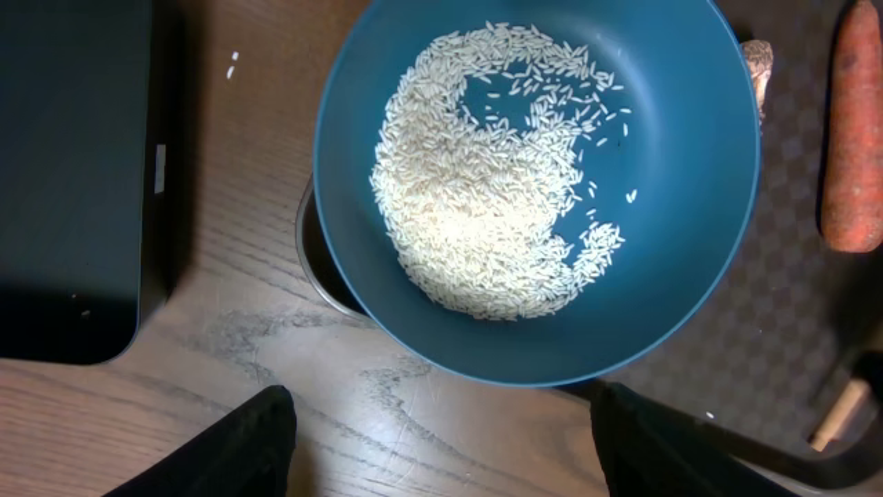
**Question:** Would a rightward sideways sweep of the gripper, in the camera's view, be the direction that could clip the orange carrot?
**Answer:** yes

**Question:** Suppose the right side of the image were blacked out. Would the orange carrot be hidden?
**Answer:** yes

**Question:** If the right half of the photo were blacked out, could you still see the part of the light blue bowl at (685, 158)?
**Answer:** no

